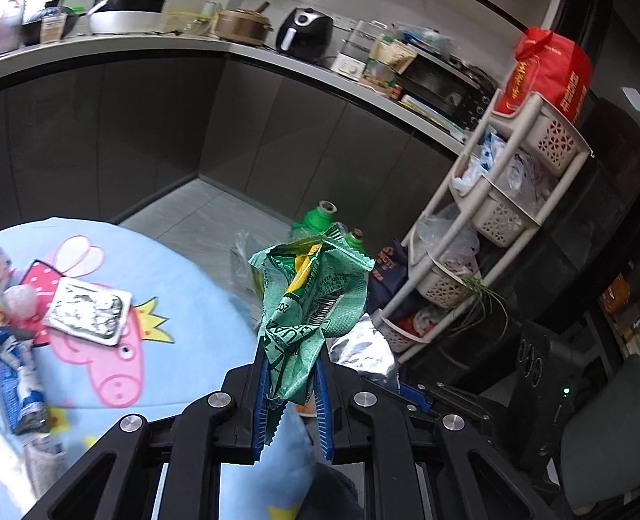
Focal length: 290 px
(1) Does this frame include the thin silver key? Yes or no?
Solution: no
(2) How far is the point at (217, 418) located from the green wrapper near (310, 309), in millimetres?
Solution: 65 mm or so.
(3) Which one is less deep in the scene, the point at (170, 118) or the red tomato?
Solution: I can't see the red tomato here.
(4) Tell me the distance between the camera and the point at (342, 165). [millimetres]
Solution: It's roughly 1244 mm from the lens.
